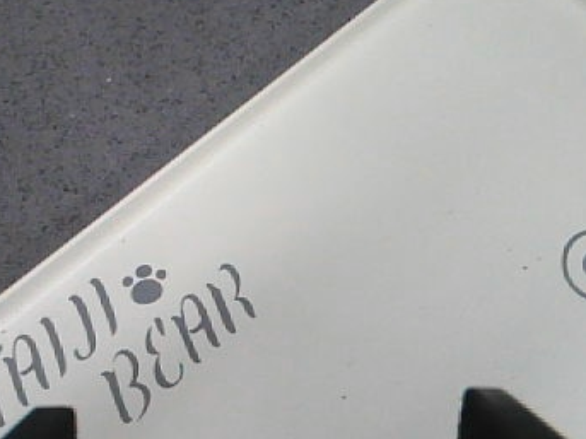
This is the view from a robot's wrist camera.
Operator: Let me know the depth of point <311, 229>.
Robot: around 16 inches
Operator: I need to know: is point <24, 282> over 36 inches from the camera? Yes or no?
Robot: no
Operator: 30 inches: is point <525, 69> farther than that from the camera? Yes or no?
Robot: no
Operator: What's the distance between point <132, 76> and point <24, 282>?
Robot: around 5 inches
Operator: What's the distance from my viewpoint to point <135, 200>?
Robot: around 16 inches
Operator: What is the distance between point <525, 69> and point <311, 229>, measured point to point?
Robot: around 5 inches
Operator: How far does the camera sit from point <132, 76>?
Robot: around 18 inches
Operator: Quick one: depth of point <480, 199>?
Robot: around 16 inches
